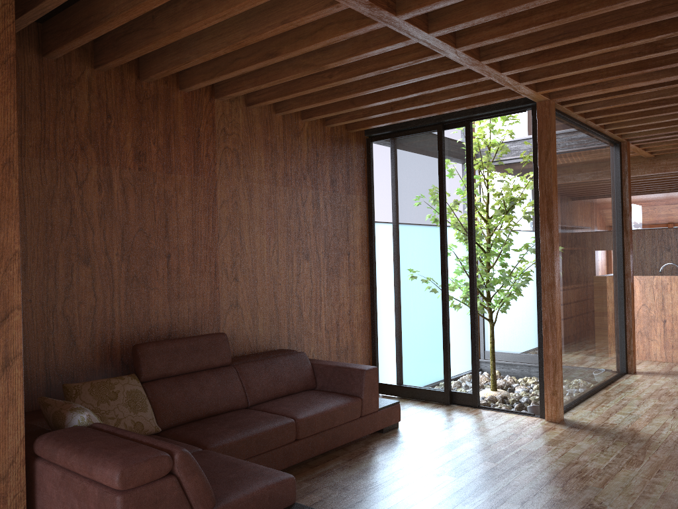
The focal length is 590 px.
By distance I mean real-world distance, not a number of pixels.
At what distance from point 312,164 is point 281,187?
1.35 ft

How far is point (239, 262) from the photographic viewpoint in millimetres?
4063

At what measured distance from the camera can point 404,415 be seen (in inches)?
176

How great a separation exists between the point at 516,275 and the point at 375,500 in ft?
11.1

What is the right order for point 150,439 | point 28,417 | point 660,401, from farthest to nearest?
1. point 660,401
2. point 28,417
3. point 150,439

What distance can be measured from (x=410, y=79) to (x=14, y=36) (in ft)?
7.19

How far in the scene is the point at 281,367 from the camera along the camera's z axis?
3903 mm

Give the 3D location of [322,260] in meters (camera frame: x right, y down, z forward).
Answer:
(-0.21, 0.02, 4.73)

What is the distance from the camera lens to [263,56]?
10.6 feet

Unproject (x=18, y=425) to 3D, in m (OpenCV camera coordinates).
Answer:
(-1.21, 0.61, 2.15)

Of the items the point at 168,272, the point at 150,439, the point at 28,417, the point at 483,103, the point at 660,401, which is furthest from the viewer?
the point at 660,401

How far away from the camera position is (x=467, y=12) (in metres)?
2.75

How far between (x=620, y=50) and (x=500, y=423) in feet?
8.39

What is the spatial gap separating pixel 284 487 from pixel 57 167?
2.04 meters

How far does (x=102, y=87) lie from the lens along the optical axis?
3316mm

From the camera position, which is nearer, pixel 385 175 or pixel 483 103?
pixel 483 103

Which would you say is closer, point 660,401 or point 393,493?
point 393,493

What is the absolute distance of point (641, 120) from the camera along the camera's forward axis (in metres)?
5.03

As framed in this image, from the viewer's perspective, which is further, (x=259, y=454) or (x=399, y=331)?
(x=399, y=331)

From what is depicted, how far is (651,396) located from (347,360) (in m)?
2.54

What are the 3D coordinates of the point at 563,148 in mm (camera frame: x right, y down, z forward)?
(1689, -861, 4609)

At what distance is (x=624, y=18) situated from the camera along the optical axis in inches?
112

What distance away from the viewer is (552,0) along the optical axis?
2.55 m
